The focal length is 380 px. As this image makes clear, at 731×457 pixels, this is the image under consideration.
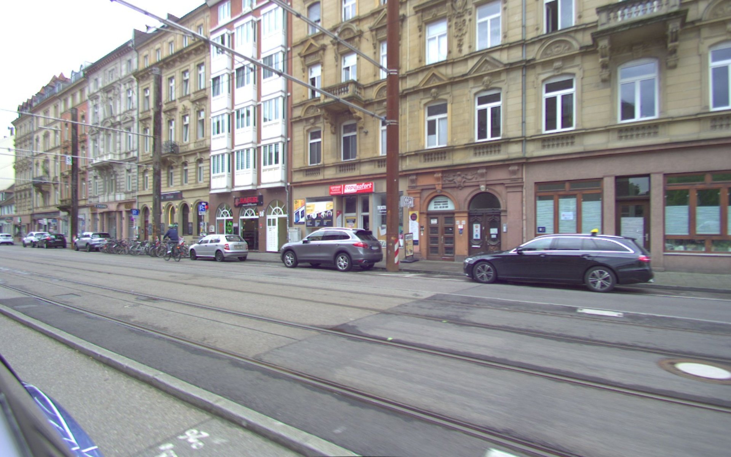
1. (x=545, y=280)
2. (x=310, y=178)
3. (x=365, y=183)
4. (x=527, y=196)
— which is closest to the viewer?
(x=545, y=280)

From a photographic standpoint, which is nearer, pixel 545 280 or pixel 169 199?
pixel 545 280

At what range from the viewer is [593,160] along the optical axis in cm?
1422

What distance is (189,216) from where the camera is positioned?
3028cm

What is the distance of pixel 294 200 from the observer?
23354mm

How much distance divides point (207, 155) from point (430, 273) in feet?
70.3

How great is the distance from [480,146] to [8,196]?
86.3 meters

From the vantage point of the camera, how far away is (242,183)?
25.7m

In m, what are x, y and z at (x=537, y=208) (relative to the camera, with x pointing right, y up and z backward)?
(7.17, 0.75, -15.38)

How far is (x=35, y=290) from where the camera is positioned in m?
9.70

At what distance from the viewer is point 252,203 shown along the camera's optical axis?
25.7 meters

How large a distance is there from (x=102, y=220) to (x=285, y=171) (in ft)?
93.8

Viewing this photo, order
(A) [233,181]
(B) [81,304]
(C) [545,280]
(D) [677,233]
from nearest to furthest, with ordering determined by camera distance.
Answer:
(B) [81,304], (C) [545,280], (D) [677,233], (A) [233,181]

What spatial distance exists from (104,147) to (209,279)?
37005 mm

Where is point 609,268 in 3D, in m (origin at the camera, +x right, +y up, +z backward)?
(6.30, -1.01, -9.59)

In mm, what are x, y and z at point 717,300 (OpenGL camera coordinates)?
(7932, -1587, -8431)

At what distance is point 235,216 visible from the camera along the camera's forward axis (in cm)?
2683

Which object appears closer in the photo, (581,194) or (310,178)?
(581,194)

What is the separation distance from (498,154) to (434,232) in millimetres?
4464

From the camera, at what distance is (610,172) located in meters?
13.9

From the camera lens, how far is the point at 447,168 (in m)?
17.2

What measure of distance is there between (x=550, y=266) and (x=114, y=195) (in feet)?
136

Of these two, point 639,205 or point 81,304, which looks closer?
point 81,304
